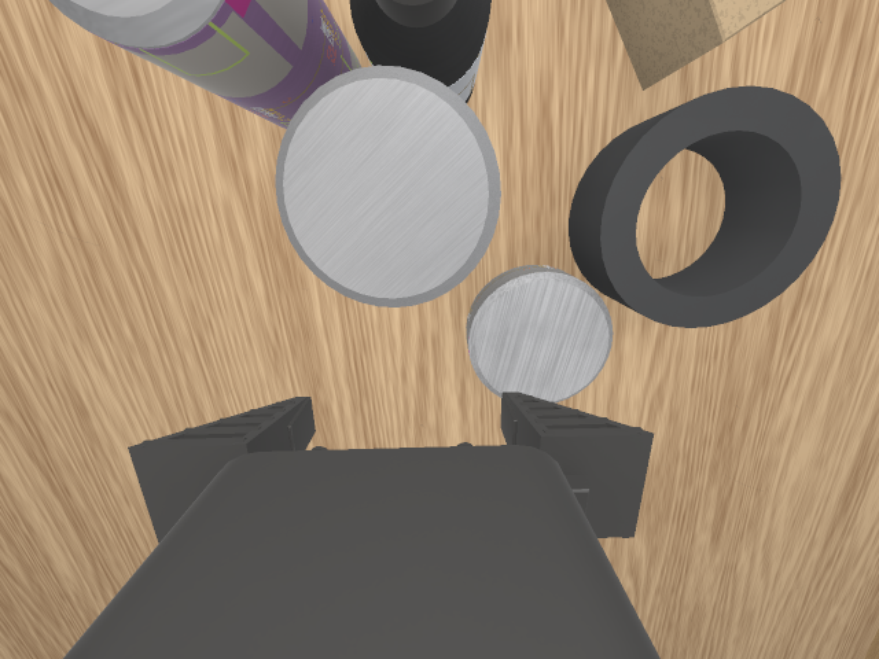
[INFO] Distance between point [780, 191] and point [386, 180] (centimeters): 20 cm
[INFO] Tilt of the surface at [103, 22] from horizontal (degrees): 45°
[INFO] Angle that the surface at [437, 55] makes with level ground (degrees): 60°
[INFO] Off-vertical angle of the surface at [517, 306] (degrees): 90°
